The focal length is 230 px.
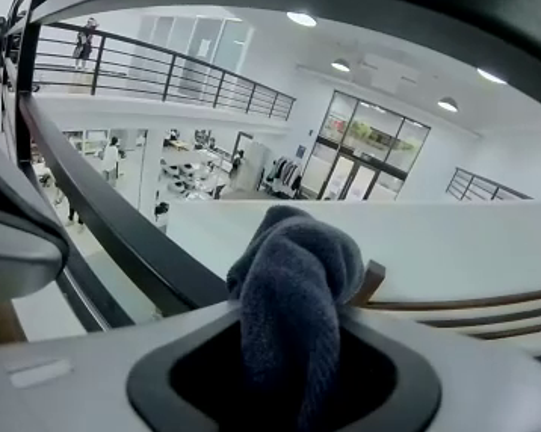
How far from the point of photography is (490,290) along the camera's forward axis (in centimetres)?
118.6

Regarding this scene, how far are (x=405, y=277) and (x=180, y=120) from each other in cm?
408.6

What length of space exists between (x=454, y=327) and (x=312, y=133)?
7333mm

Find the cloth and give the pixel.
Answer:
[290, 299]

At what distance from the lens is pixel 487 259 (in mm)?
1160

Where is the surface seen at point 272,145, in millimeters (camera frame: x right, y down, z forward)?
(66, -2638, 8314)

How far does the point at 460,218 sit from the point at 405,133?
259.40 inches

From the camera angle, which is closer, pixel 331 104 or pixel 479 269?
pixel 479 269

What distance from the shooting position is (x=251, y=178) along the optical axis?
8.839 metres

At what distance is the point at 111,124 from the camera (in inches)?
109.09

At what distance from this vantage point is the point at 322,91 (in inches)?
275.46

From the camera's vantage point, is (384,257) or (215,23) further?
(215,23)

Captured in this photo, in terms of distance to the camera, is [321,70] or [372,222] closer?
[372,222]

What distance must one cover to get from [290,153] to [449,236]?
7.333 meters

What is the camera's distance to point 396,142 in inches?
258.92

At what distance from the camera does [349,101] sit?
687.5cm

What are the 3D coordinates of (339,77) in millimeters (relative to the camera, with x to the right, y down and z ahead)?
(2129, -4348, 6218)

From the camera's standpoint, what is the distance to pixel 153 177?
13.443ft
